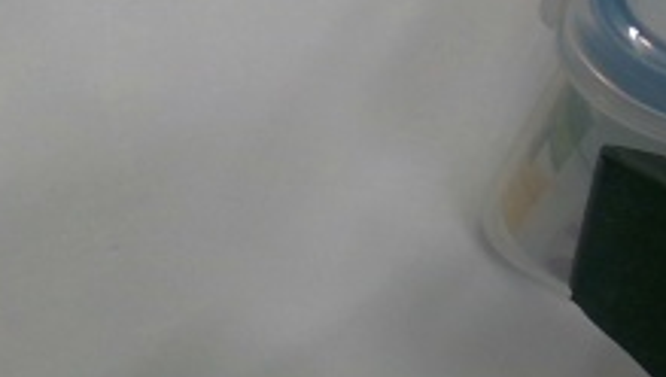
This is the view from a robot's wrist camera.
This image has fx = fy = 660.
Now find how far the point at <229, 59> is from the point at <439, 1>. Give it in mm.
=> 72 millimeters.
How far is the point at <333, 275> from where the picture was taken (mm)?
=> 150 millimeters.
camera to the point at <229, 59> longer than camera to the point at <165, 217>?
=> Yes.
